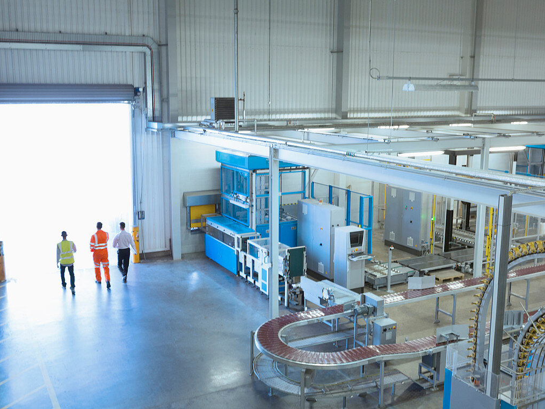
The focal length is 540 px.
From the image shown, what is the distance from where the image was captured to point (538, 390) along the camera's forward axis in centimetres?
577

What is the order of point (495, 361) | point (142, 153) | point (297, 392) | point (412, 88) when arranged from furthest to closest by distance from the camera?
point (142, 153) > point (412, 88) > point (297, 392) > point (495, 361)

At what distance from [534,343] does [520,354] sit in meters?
0.22

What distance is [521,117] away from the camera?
66.2 feet

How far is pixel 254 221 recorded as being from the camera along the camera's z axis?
13136mm

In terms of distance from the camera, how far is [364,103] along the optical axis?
17.0m

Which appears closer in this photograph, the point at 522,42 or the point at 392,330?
the point at 392,330

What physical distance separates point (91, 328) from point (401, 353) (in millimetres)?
5767

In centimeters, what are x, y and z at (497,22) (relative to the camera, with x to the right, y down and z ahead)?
(787, -637, 1879)

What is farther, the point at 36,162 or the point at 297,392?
the point at 36,162

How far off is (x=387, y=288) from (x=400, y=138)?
3513 millimetres

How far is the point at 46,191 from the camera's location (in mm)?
13010

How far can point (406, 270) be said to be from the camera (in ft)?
42.3

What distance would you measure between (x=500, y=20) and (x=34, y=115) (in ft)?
51.0

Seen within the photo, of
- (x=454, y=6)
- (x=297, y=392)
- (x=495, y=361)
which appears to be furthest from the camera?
(x=454, y=6)

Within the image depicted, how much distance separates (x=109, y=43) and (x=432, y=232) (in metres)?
9.54

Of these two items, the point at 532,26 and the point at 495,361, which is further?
the point at 532,26

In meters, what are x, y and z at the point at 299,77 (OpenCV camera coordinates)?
(0.79, -3.74, 15.84)

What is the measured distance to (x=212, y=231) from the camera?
1418cm

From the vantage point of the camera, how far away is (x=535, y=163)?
17.1 metres

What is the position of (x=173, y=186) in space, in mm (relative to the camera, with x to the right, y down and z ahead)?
(-2607, -479, 14161)

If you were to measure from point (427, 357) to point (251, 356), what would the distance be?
8.89ft

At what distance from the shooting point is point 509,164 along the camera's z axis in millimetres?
19903
